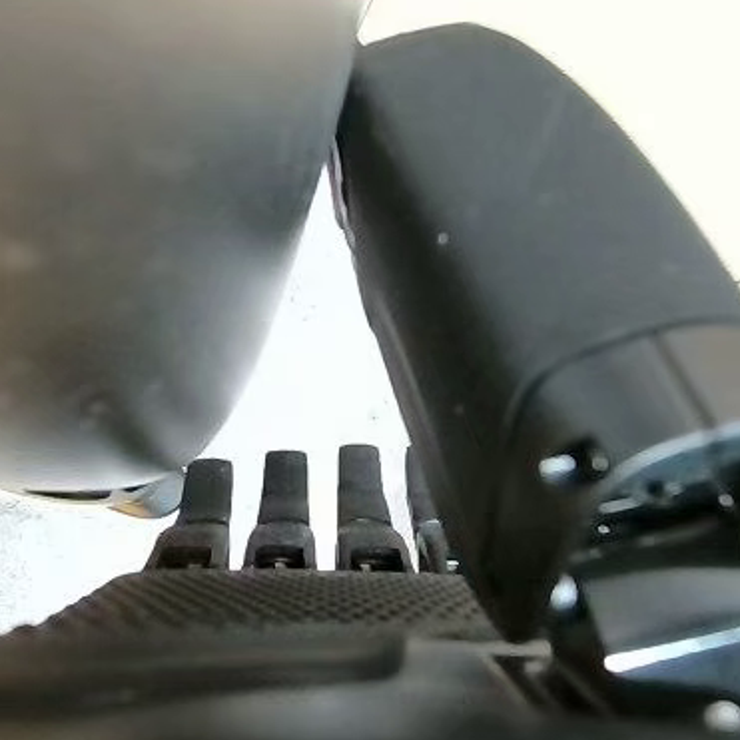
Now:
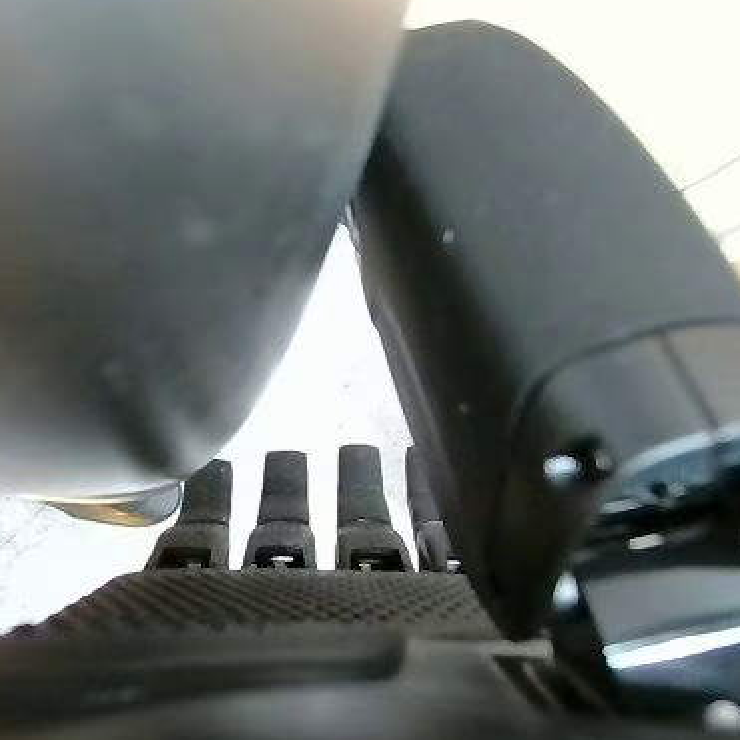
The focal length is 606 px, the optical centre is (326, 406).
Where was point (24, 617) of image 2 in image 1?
[12, 584]
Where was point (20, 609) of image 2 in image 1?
[9, 576]
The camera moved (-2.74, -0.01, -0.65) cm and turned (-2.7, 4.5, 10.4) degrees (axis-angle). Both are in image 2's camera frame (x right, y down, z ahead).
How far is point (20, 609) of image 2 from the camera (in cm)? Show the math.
In image 1: (9, 576)
Lens distortion: small
Corrected for the turn = (9, 576) rotated by (2.7, -4.5, -10.4) degrees = (-14, 612)
Parallax in x = -14 - 20 = -34 px
Pixels from centre = -14 - 326 = -340 px
Depth = (focal length * move right - pixels from centre * move ahead) / parallax = (606 * (-2.74) - (-340) * (-0.65)) / (-34) = (-1660.44 - 221) / (-34) = -1881.44 / (-34) = 55.3 cm
